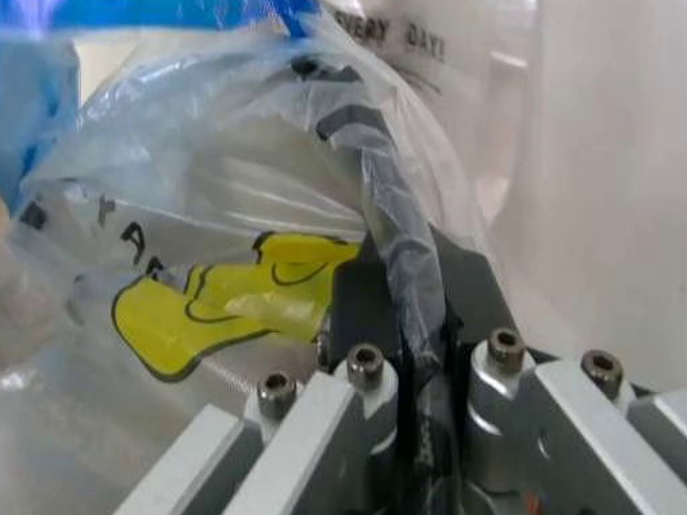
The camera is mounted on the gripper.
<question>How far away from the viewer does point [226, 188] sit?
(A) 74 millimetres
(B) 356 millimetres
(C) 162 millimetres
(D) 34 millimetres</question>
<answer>(C) 162 millimetres</answer>
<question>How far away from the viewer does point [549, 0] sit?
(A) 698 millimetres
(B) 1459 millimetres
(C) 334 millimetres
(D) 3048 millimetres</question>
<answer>(C) 334 millimetres</answer>
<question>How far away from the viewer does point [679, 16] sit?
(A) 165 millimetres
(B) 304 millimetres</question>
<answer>(B) 304 millimetres</answer>
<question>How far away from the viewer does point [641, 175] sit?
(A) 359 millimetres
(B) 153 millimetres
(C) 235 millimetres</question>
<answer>(A) 359 millimetres</answer>
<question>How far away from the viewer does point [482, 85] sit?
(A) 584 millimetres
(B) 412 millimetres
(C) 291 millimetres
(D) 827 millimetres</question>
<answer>(C) 291 millimetres</answer>
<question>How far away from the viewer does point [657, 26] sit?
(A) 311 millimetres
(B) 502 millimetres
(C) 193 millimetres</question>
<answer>(A) 311 millimetres</answer>
